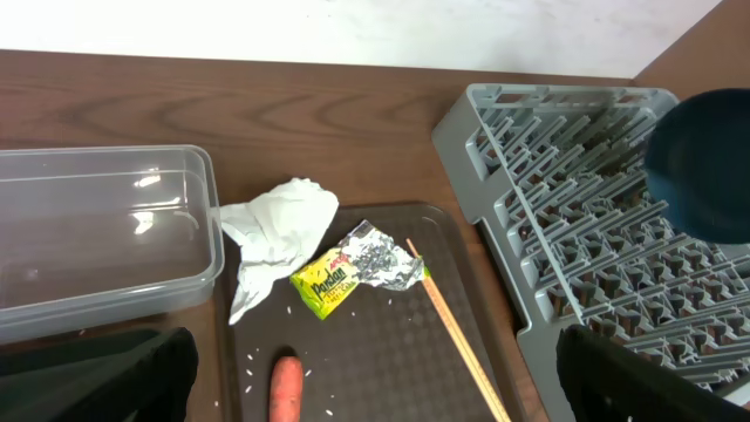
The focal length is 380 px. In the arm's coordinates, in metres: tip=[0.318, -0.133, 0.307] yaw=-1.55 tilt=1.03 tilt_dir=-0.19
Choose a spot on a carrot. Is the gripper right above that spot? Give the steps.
Carrot: at (287, 376)
Spot straight below the gripper: (261, 411)
Error right in the image ≈ 0.017 m
Error up in the image ≈ 0.028 m
Image right, in the arm's axes = (cos(yaw), sin(yaw)) = (cos(-1.55), sin(-1.55)) = (0.021, -1.000)
Image up, in the arm's axes = (-sin(yaw), cos(yaw)) = (1.000, 0.021)
Move = error right · image right + error up · image up = 0.017 · (0.021, -1.000) + 0.028 · (1.000, 0.021) = (0.028, -0.016) m
Target = tip + move = (0.318, -0.133) + (0.028, -0.016) = (0.346, -0.149) m
Length of the move = √(0.028² + (-0.016)²) = 0.032 m
Lined up (within 0.02 m)? 0.032 ≥ 0.02, so no
